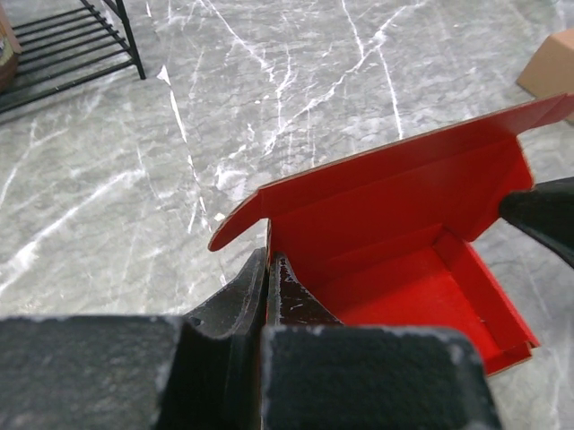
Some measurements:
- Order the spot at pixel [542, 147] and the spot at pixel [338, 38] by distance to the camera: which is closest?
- The spot at pixel [542, 147].
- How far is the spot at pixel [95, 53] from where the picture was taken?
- 322 mm.
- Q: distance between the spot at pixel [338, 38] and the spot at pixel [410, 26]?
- 93 mm.
